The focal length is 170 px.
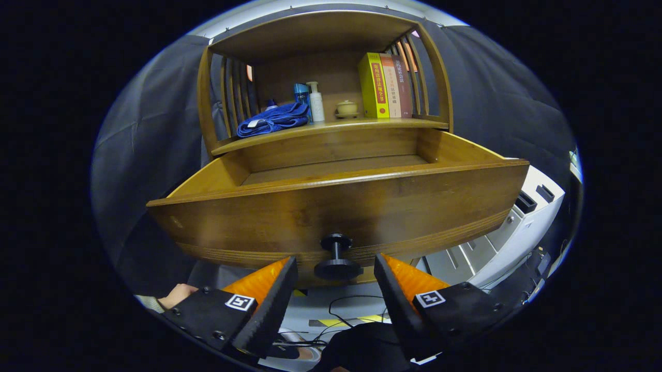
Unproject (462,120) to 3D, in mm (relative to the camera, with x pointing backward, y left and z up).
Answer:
(-849, -912, 603)

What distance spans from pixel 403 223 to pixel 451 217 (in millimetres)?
59

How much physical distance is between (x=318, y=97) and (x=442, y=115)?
420 millimetres

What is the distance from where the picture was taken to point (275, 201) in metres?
0.125

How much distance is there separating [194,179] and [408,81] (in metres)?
0.621

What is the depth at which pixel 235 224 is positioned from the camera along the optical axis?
139mm

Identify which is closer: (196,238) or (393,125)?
(196,238)

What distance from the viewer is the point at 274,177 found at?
0.403 meters

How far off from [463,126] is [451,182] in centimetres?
124.9

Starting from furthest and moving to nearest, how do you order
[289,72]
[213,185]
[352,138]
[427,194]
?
1. [289,72]
2. [352,138]
3. [213,185]
4. [427,194]

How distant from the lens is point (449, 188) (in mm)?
123

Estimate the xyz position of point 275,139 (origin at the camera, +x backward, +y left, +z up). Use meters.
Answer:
(-0.300, 0.116, 0.118)

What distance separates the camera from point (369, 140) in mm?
414

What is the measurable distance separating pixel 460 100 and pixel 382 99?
0.938 meters

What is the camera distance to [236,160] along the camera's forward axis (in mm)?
374

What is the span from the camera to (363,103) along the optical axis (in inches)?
21.97

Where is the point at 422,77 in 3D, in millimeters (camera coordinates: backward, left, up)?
(-297, -230, 353)

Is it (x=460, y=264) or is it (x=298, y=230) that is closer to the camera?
(x=298, y=230)

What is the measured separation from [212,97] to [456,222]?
1.311m

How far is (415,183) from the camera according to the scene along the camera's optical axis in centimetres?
11.9

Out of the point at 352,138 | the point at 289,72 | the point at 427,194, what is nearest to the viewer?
the point at 427,194

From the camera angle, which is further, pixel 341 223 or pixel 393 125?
pixel 393 125

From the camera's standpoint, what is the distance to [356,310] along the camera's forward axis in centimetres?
70.6
